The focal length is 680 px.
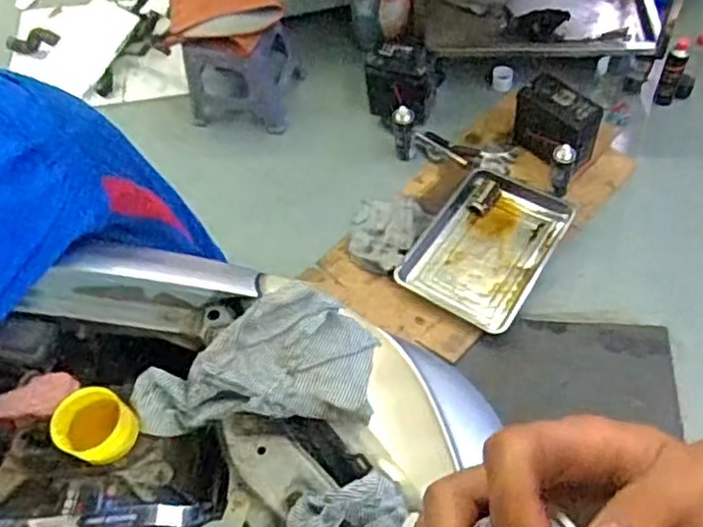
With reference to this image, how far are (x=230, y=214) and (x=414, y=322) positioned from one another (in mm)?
650

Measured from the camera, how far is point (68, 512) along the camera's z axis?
0.752 metres

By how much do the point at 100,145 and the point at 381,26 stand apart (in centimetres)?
163.2

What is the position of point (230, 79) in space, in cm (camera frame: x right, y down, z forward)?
(-35.1, -55.7, 222.8)

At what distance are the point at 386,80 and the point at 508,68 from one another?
410mm

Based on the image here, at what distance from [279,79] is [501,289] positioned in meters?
0.987

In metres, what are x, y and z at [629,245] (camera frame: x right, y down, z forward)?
(0.823, -0.053, 1.917)

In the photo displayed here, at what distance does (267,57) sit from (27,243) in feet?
5.016

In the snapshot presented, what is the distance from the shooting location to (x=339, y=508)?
675 millimetres

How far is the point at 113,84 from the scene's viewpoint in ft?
8.294

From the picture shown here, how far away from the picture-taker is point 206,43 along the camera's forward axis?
2.123 m

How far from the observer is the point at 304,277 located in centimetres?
196.6

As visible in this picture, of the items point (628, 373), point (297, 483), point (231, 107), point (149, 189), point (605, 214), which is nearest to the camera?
point (297, 483)

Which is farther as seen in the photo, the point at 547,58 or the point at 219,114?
the point at 219,114

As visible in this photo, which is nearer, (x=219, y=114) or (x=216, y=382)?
(x=216, y=382)

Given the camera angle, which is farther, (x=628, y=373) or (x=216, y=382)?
(x=628, y=373)

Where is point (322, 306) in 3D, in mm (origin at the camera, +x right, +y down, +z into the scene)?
(-31, 54, 839)

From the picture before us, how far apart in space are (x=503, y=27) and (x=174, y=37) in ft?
3.312

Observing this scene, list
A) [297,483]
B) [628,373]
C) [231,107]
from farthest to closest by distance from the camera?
[231,107] > [628,373] > [297,483]

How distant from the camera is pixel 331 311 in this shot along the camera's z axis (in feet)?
2.764

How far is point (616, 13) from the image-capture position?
234.3cm

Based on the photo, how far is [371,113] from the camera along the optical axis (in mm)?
2260

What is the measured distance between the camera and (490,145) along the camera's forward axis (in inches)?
83.62
